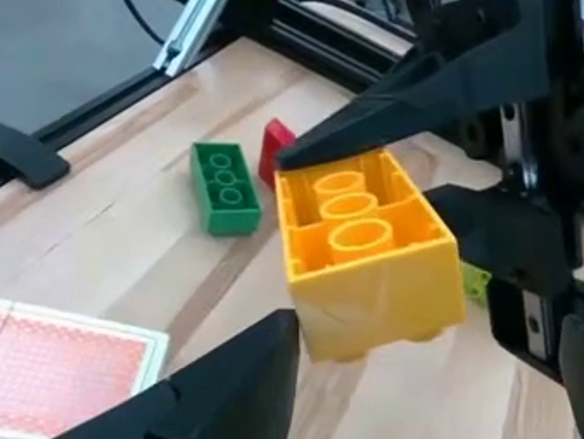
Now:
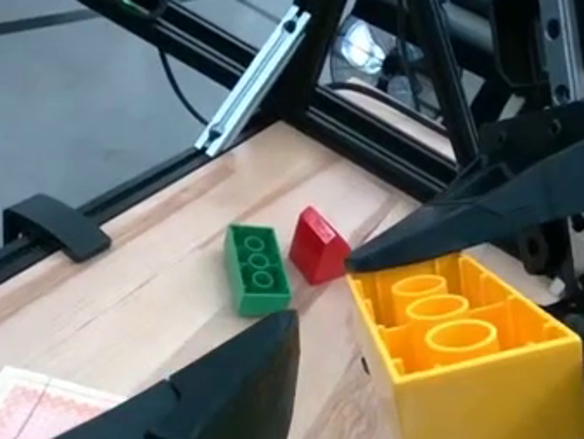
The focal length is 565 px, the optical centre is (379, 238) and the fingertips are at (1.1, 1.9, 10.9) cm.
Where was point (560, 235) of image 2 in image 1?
[496, 123]
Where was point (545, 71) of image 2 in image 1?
out of view
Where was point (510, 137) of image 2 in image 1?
[444, 25]
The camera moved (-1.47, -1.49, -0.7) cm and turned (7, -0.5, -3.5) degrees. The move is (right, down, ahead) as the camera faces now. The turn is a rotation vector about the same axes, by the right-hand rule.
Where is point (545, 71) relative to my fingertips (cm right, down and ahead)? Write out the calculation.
Match in image 1: out of view, so can't triangulate
Depth by eye ≈ 19.3 cm
Right of the camera = (x - centre x) × depth / focal length = (545 - 379) × 19.3 / 565 = 5.7 cm
Down from the camera = (y - centre y) × depth / focal length = (71 - 238) × 19.3 / 565 = -5.7 cm
Offset = (right, down, depth) - fingertips = (5.7, -5.7, 19.3) - (1.1, 1.9, 10.9) = (4.6, -7.6, 8.4) cm
Is that point where the fingertips would close? no
